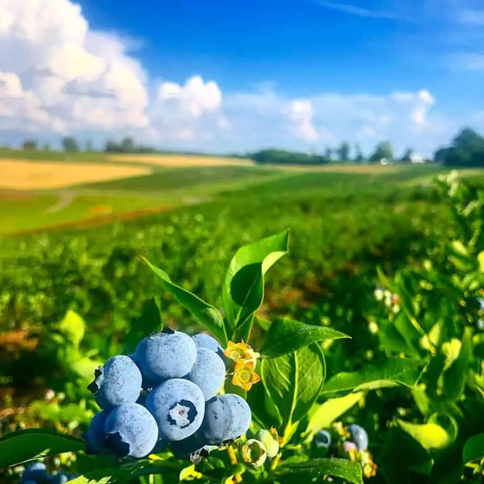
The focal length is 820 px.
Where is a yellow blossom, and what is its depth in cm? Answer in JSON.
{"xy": [241, 352], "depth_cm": 22.3}
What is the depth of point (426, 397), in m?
0.298
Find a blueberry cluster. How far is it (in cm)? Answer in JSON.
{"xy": [165, 399], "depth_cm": 20.8}
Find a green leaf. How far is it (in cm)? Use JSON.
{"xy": [250, 279], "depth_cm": 25.4}
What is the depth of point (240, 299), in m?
0.252
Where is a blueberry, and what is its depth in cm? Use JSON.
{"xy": [176, 408], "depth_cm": 20.6}
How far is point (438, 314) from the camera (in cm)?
36.9
